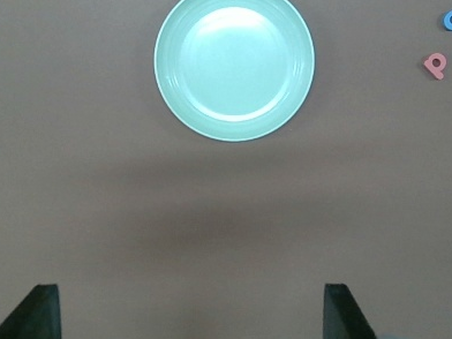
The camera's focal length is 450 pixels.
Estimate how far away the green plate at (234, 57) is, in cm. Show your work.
Physical span ≈ 19.6 cm
Edges: (155, 61), (314, 61)
Span in the image = 314 - 155 = 159 px
Depth = focal length × physical span / span in the image = 450 × 19.6 / 159 = 55.5 cm
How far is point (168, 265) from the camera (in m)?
0.62
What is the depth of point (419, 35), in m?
0.57
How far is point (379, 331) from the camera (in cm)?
63.3
